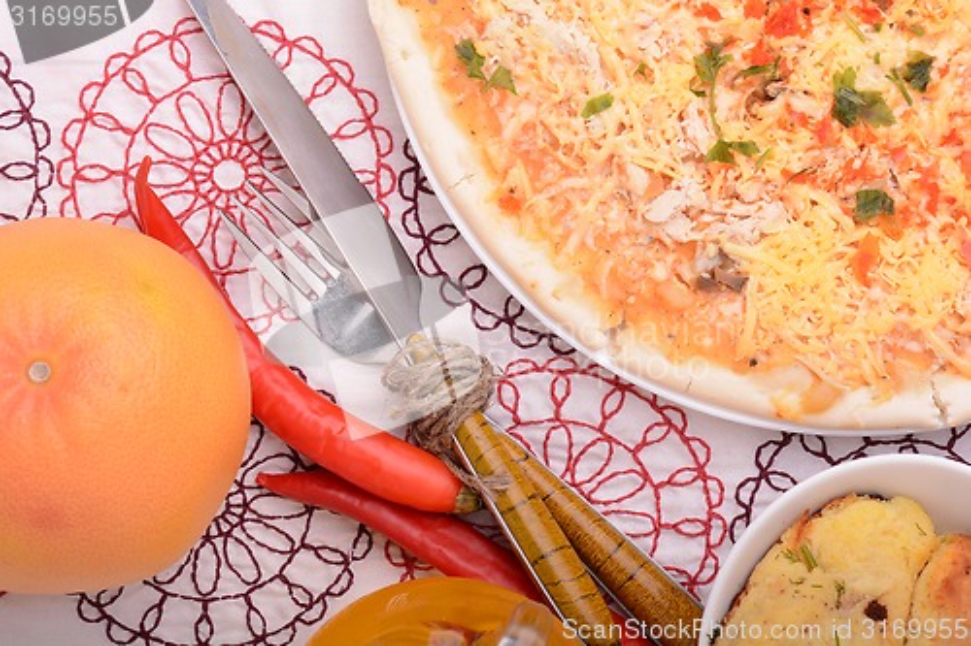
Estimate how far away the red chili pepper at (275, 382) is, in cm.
57.4
